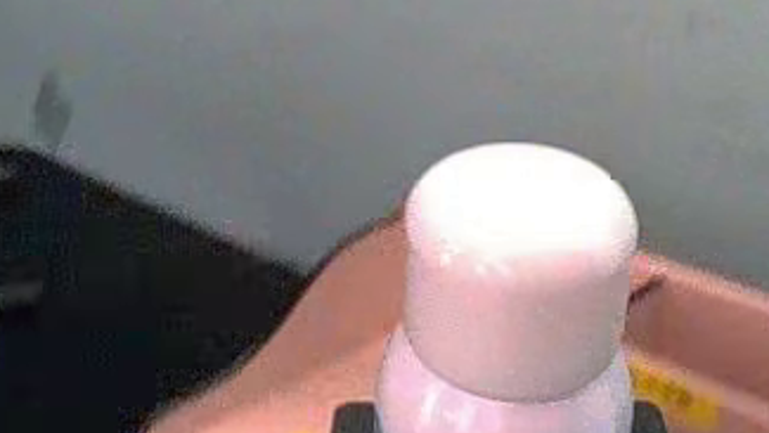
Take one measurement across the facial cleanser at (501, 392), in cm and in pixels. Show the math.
Actual size ≈ 3.8 cm
Endpoints: (377, 389), (630, 396)
Size in the image = √((630 - 377)² + (396 - 389)²) = 253 px
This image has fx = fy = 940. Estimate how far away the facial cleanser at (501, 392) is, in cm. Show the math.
Depth = focal length · actual size / size in the image = 940 · 3.8 / 253 = 14.1 cm
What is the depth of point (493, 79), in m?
0.519
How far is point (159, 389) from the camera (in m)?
0.521
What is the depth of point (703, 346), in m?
0.372
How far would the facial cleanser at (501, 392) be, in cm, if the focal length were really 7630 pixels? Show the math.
Depth = focal length · actual size / size in the image = 7630 · 3.8 / 253 = 114.6 cm
